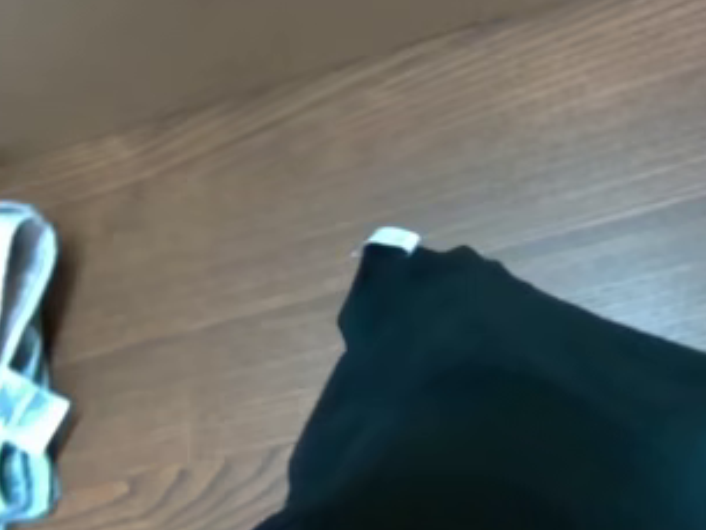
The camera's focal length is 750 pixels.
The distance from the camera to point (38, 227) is 469 millimetres.
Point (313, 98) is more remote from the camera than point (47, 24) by 103 millimetres.
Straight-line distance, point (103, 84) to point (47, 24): 69 millimetres.
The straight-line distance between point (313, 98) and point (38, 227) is 204 millimetres.
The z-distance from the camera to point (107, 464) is 475 millimetres.
